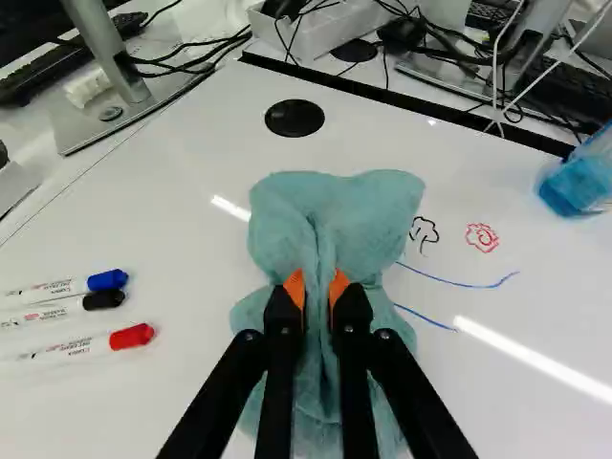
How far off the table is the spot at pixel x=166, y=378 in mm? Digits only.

0

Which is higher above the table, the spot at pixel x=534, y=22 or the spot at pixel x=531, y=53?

spot at pixel x=534, y=22

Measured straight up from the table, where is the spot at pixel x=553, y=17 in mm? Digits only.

117

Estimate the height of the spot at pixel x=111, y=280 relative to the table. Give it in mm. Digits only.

17

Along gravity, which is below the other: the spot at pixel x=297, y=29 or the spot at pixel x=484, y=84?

spot at pixel x=484, y=84

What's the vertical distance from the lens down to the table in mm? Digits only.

217

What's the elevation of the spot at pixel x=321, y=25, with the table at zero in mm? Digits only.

53

